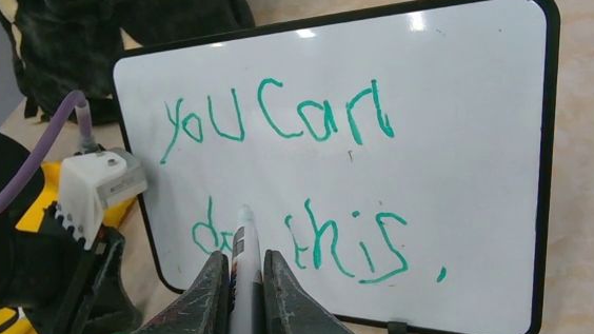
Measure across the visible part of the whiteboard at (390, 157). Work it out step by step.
True size ~ 29.5 cm
Endpoints: (127, 142), (549, 167)
Apparent size = sqrt((549 - 127)**2 + (167 - 142)**2) = 423 px
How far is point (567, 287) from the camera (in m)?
0.319
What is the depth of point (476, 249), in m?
0.278
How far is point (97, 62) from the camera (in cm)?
53.3
